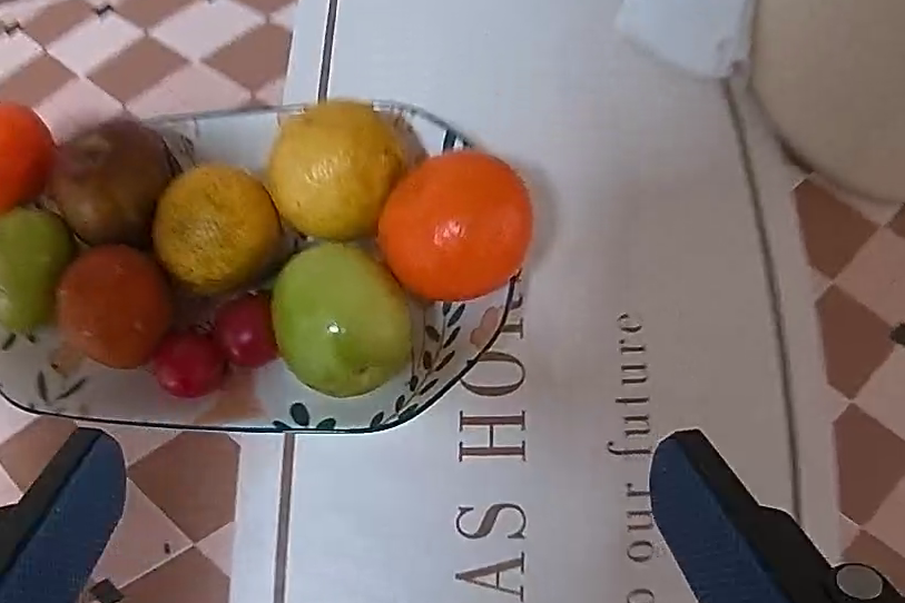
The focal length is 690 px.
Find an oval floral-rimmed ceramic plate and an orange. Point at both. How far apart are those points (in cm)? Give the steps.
Oval floral-rimmed ceramic plate: pixel (40, 375), depth ≈ 30.6 cm
Orange: pixel (454, 229), depth ≈ 25.2 cm
Offset in the image plane ≈ 20.8 cm
Depth offset = 30.6 - 25.2 = 5.4 cm
Straight-line distance = √(offset in the image plane² + depth offset²) = √(20.8² + 5.4²) = 21.5 cm
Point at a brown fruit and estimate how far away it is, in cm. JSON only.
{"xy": [108, 179], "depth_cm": 29.1}
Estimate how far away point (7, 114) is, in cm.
30.5
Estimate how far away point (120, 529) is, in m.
0.28
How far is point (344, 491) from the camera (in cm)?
28.2
